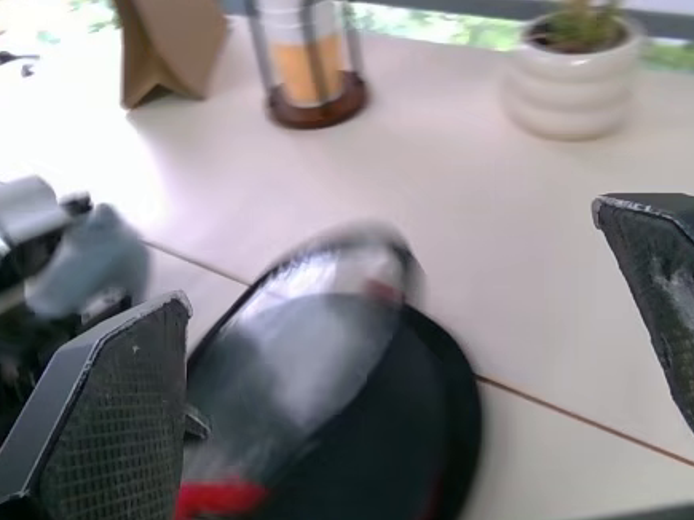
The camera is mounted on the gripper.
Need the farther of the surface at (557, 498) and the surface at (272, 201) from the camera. the surface at (272, 201)
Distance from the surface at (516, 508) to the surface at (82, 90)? 66.4 cm
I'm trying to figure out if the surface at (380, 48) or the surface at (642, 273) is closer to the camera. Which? the surface at (642, 273)
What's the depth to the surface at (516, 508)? 29.3 cm
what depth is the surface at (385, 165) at 50.6 cm
